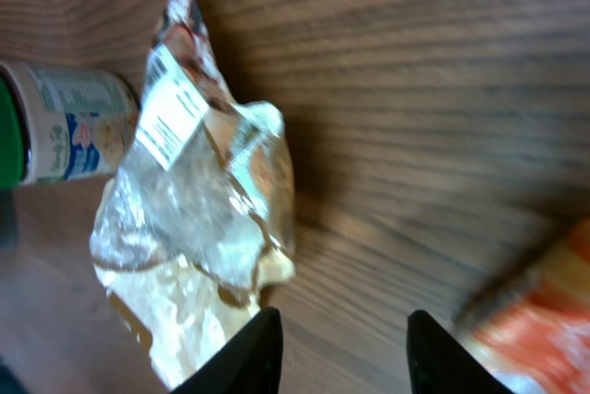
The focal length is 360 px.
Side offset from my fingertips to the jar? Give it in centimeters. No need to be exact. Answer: left by 15
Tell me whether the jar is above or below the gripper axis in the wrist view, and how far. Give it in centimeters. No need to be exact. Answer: up by 3
